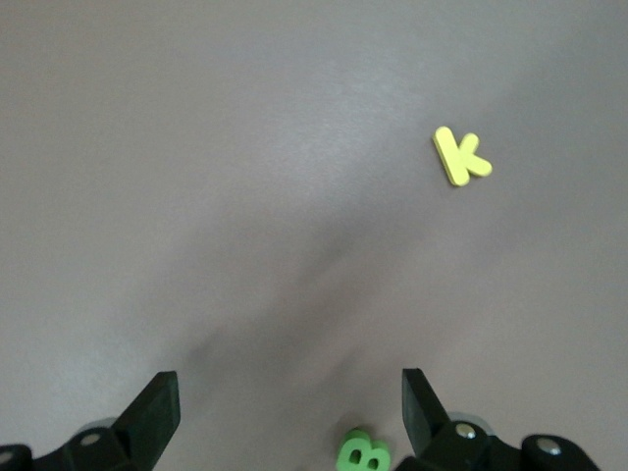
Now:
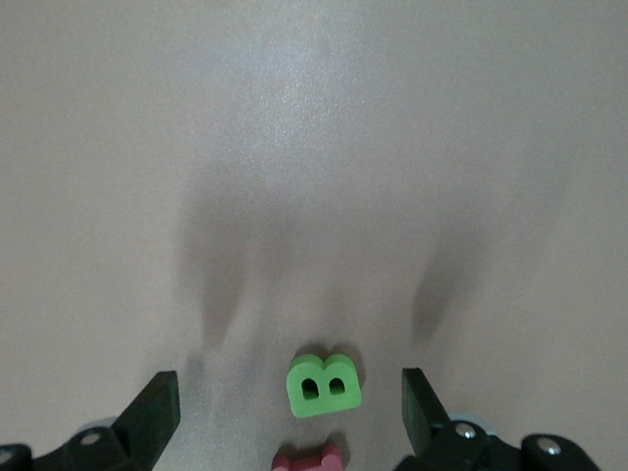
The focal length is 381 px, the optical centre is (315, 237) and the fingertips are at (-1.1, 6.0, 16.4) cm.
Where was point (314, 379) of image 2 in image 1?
[361, 451]
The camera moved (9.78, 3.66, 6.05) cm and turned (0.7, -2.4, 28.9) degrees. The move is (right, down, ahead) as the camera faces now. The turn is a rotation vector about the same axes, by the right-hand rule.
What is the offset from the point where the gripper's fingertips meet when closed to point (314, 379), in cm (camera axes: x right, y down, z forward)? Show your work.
Match in image 1: (361, 451)
Lens distortion: small
Without the rotation = (361, 451) rotated by (-0.7, 2.4, -28.9) degrees = (478, 406)
Parallax in x = 478 − 314 = 164 px
Pixels from centre = 478 − 315 = 163 px
Depth = (focal length × move right − pixels from centre × move ahead) ÷ parallax = (381 × 9.78 − 163 × 6.05) ÷ 164 = (3726.18 − 986.15) ÷ 164 = 2740.03 ÷ 164 = 16.7 cm
Right of the camera = (x − centre x) × depth ÷ focal length = (314 − 315) × 16.7 ÷ 381 = 0.0 cm
Down from the camera = (y − centre y) × depth ÷ focal length = (379 − 237) × 16.7 ÷ 381 = 6.2 cm
From the fingertips = (right, down, depth) − fingertips = (0.0, 6.2, 16.7) − (-1.1, 6.0, 16.4) = (1.1, 0.2, 0.3) cm
Is that point where the fingertips would close? yes
